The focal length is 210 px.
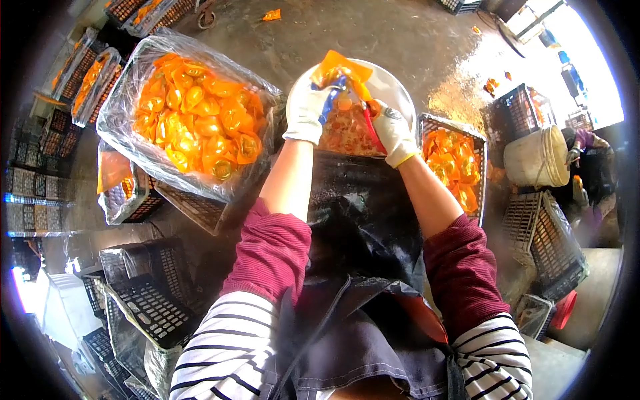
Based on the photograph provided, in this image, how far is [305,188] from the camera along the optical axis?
12.58 inches

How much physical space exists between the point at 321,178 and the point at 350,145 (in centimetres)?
34.8

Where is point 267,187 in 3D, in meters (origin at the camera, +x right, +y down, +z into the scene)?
(-0.078, -0.011, 0.293)

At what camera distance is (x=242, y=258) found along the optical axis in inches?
8.67

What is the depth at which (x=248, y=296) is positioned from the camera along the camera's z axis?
182 millimetres

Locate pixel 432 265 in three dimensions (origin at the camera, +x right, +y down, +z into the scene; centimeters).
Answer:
(15.6, 10.0, 24.7)

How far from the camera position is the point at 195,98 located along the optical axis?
423 mm

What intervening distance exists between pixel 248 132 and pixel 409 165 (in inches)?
15.07

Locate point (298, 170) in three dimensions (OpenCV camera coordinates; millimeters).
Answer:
(-34, -37, 307)

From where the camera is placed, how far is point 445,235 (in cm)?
24.1

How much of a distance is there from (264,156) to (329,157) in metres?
0.21

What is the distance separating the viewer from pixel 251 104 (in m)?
0.50

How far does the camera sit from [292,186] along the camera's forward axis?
0.985 feet

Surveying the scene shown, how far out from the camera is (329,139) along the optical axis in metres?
0.67

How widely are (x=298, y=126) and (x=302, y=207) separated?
12.8cm

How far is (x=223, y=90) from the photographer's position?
435 millimetres
